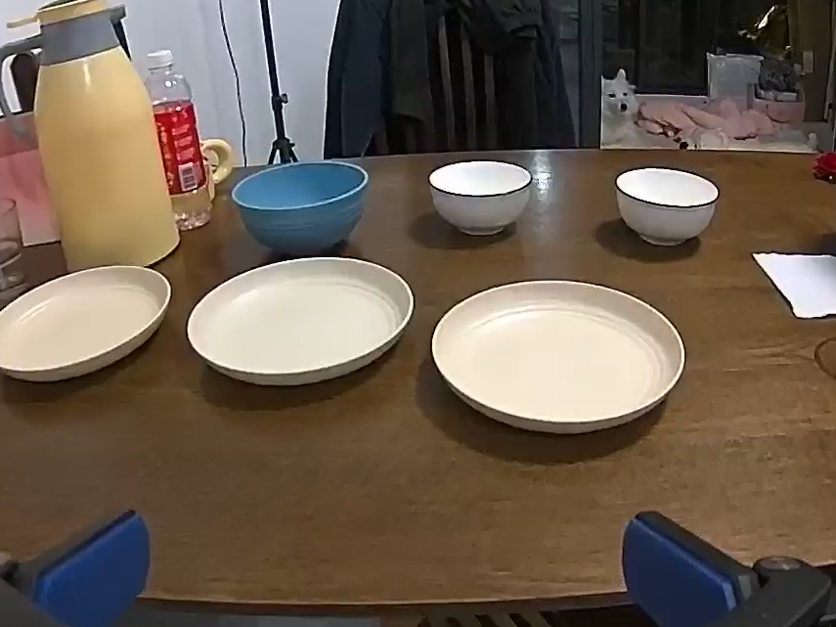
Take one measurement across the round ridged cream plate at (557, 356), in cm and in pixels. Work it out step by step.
Real size ≈ 20.0 cm
Edge pixels: (433, 357), (683, 357)
Size in the image = 683 - 433 = 250 px
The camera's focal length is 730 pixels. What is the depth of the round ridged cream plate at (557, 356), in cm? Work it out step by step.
Depth = focal length × real size / size in the image = 730 × 20.0 / 250 = 58.4 cm
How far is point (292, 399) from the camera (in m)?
0.57
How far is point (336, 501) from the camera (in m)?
0.46
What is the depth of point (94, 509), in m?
0.47
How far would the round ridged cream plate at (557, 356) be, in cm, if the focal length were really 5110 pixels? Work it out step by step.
Depth = focal length × real size / size in the image = 5110 × 20.0 / 250 = 408.8 cm
